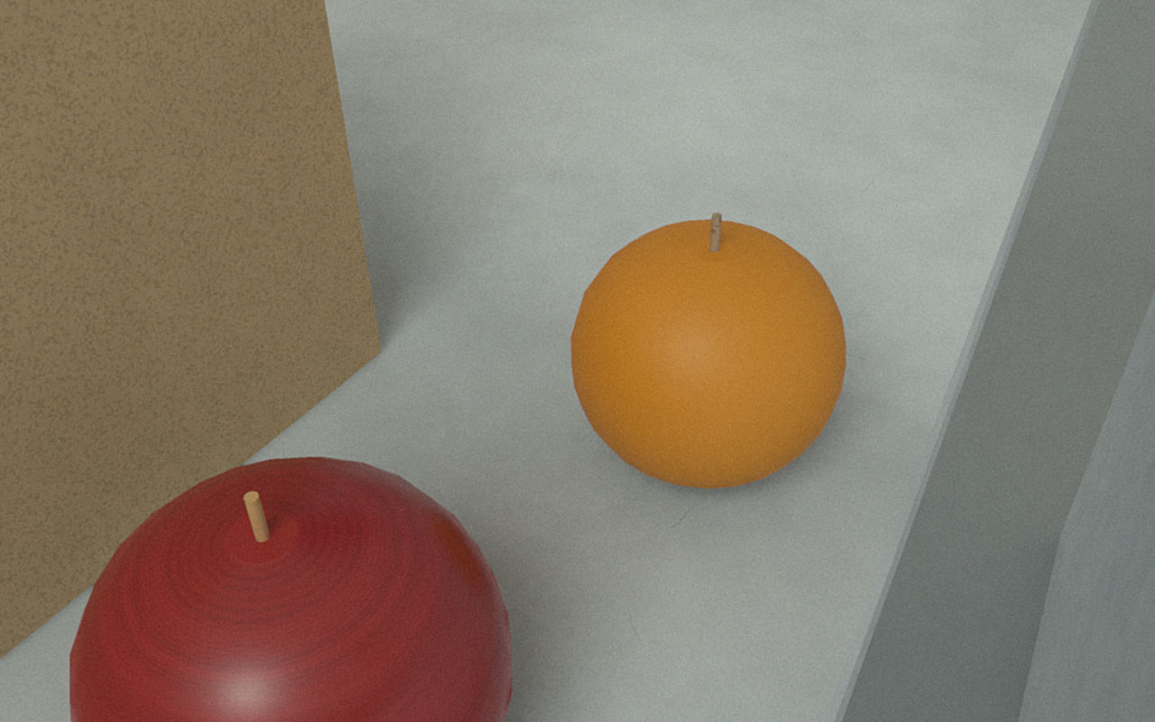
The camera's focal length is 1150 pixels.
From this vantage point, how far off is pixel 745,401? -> 274 mm
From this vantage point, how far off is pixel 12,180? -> 233 mm
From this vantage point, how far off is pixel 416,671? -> 197 mm
